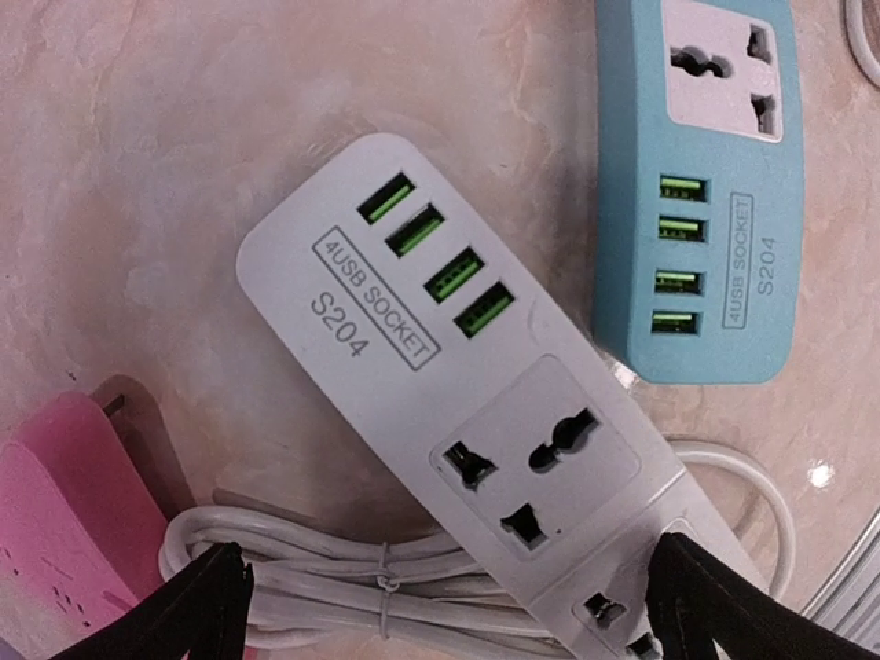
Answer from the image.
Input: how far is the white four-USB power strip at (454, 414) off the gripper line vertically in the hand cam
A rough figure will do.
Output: up by 1 inch
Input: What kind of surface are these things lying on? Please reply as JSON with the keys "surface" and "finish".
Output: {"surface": "pinkish-beige, marble-patterned", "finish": "glossy"}
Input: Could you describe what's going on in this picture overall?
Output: A white power strip with four USB ports lies diagonally across the middle, with a similar blue one at the upper right and a pink object at the lower left. A bundle of white cable is tied up near the bottom. Two dark gripper fingers poke in at the lower edge, one of them overlapping the white strip.
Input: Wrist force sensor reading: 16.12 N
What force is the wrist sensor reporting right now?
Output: 16.12 N
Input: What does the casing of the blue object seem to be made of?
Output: It seems to be made of hard plastic.
